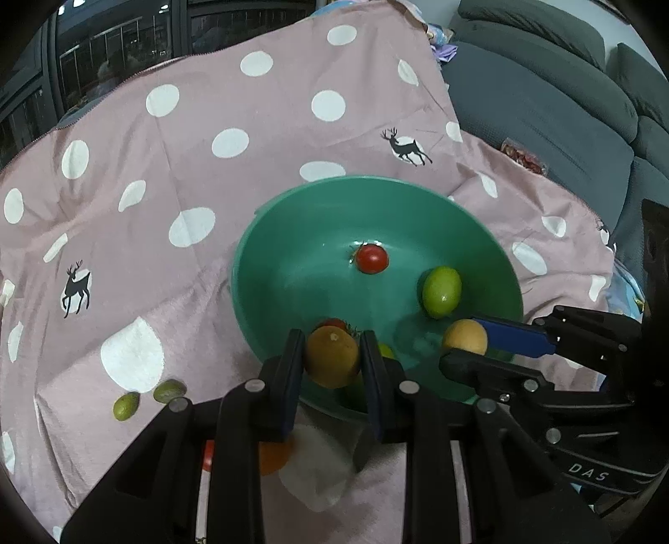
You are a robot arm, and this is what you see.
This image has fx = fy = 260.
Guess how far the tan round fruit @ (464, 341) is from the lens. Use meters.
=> 0.117 meters
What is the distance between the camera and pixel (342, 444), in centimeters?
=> 13.5 centimeters
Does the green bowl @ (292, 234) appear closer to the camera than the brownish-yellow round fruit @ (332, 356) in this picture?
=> No
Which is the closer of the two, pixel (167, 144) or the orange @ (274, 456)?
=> The orange @ (274, 456)
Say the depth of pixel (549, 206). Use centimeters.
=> 41.0 centimeters
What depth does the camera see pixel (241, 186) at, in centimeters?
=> 33.8 centimeters
